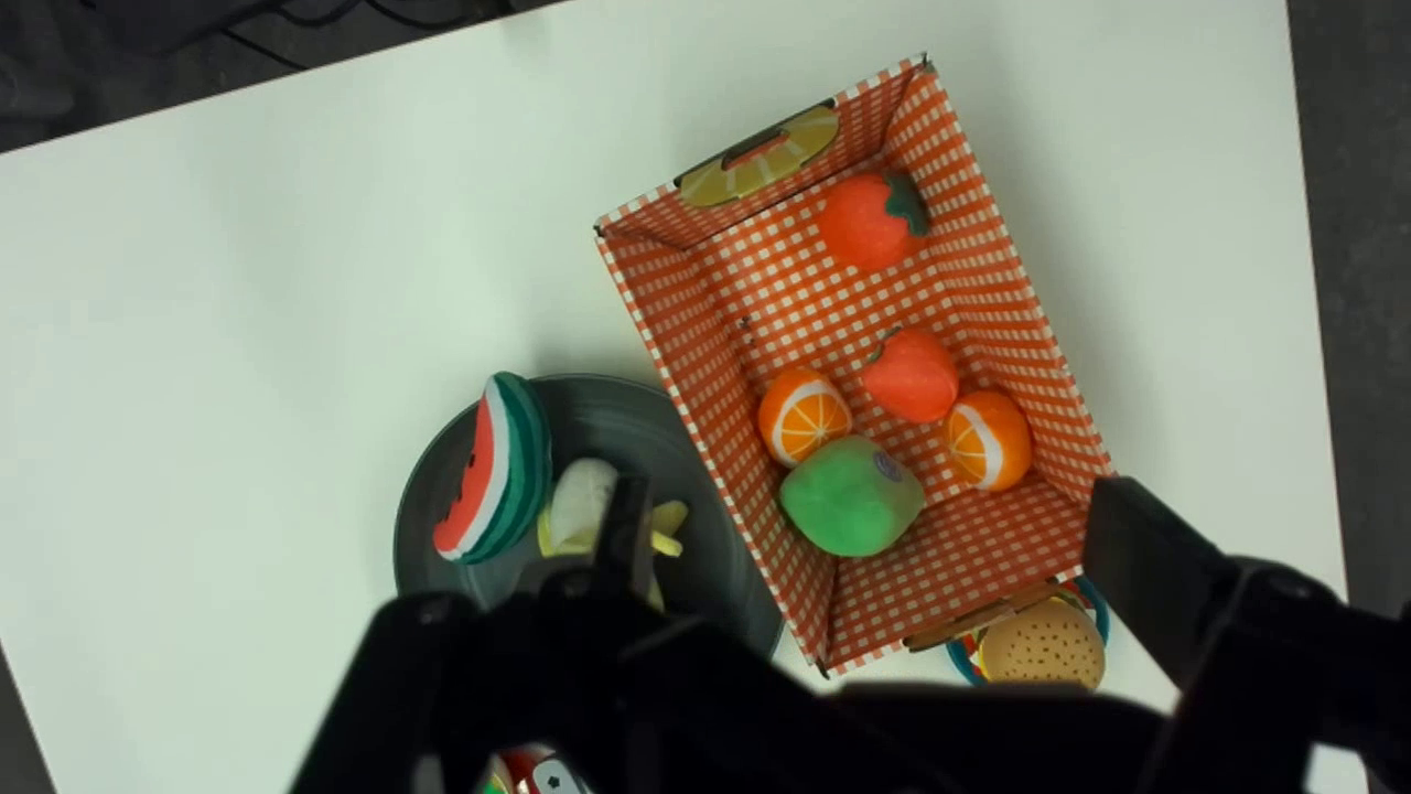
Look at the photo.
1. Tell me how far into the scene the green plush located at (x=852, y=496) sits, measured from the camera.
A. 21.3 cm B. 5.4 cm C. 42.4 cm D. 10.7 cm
C
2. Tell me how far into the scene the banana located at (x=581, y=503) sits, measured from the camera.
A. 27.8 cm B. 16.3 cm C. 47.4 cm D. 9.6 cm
C
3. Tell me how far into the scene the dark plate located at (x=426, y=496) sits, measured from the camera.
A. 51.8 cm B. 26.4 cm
A
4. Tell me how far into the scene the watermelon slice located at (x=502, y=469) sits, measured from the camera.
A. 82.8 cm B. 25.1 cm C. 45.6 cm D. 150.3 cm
C
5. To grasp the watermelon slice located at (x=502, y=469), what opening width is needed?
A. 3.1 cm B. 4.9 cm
B
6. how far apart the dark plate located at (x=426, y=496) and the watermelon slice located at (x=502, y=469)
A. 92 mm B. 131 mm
A
